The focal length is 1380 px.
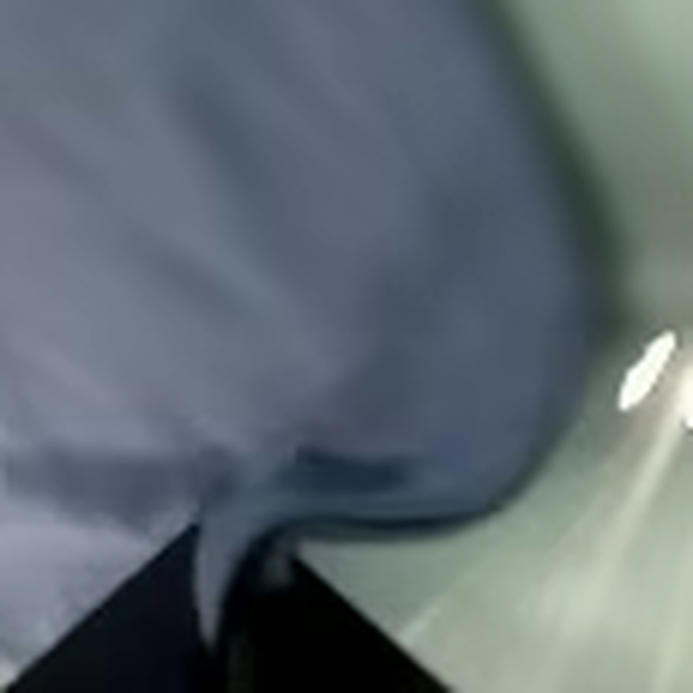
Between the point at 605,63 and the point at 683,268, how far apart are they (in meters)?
0.024

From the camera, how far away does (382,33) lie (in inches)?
5.60

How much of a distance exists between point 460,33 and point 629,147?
0.020 m

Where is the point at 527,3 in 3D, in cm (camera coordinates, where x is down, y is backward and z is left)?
(-3.3, -13.4, -1.7)

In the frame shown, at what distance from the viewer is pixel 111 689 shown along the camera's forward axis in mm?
137

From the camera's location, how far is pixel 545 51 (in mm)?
137

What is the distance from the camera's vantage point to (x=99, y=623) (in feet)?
0.508

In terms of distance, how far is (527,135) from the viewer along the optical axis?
0.474 feet

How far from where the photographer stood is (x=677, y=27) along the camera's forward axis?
5.01 inches

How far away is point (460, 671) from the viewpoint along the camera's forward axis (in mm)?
224

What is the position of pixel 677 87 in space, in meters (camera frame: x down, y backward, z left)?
(-0.024, -0.132, -0.031)

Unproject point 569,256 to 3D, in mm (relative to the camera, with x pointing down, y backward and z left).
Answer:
(-10, -152, -24)

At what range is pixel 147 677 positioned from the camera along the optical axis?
141mm

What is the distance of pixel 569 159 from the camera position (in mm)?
144
